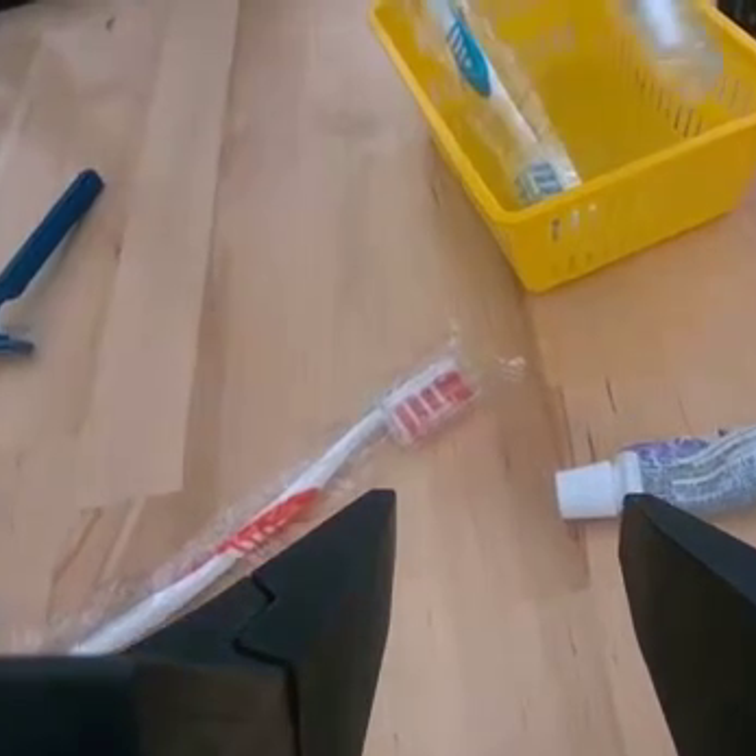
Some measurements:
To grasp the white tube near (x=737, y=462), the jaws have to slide right.
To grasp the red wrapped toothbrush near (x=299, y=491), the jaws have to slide left.
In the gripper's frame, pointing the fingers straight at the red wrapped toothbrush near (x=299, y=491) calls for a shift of 2.6 in left and 2.5 in down.
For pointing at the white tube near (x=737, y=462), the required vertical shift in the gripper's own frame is down.
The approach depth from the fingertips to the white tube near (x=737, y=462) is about 3.6 in.
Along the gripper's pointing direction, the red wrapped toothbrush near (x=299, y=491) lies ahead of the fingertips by 5.0 in.
